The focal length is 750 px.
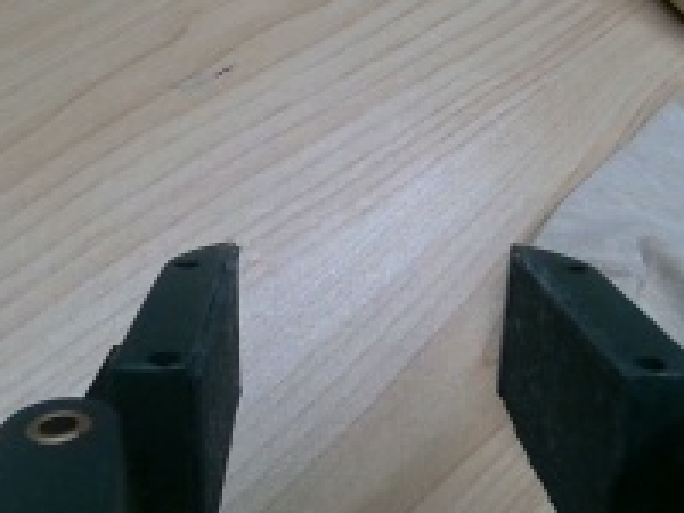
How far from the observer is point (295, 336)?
163 mm

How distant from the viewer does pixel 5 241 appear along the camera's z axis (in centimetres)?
17.0

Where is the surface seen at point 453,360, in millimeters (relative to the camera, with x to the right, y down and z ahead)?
(24, 23, 163)

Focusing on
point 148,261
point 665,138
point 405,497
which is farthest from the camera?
point 665,138

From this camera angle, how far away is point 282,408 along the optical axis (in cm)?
15.3

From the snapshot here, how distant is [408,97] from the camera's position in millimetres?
208

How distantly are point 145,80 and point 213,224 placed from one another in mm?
53

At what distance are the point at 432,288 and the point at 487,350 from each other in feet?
0.062

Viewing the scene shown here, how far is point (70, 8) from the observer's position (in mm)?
218

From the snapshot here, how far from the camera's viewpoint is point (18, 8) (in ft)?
0.709

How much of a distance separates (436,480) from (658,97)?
132mm

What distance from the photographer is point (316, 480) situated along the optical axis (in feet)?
0.478

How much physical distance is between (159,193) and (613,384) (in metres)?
0.132

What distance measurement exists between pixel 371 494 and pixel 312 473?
12mm

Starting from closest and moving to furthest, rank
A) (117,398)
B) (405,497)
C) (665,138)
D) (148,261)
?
(117,398) < (405,497) < (148,261) < (665,138)

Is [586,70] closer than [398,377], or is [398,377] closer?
[398,377]

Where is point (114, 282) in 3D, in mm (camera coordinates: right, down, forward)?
(-52, 6, 167)

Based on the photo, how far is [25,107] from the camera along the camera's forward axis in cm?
19.5

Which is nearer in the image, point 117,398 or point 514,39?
point 117,398

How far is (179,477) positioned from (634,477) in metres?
0.046

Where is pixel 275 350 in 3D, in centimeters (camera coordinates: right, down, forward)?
(-1.5, 2.0, 16.1)

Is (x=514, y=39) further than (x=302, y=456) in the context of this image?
Yes

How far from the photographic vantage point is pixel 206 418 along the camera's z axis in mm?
78
